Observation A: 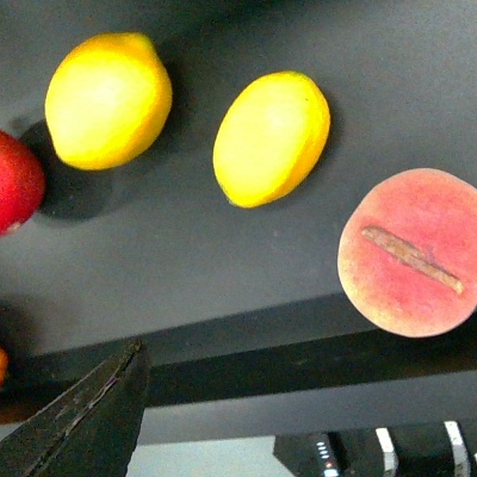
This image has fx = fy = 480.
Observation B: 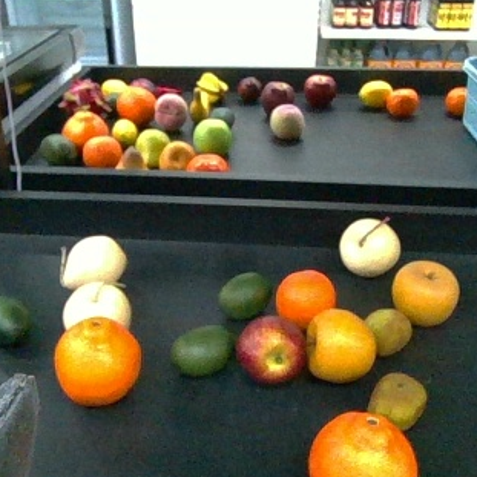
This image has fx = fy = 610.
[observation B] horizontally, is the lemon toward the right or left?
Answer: Right
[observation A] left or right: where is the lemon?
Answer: Left
